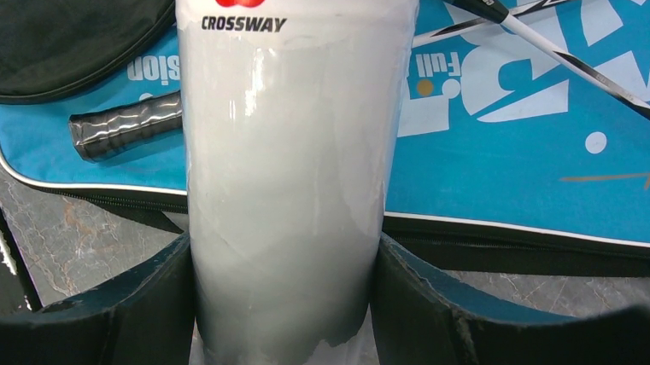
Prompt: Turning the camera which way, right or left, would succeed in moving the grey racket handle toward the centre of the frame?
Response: left

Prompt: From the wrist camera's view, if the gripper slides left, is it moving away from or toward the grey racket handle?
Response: toward

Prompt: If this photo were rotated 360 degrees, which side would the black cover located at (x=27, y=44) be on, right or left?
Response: left

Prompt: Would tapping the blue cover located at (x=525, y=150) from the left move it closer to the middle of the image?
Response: no

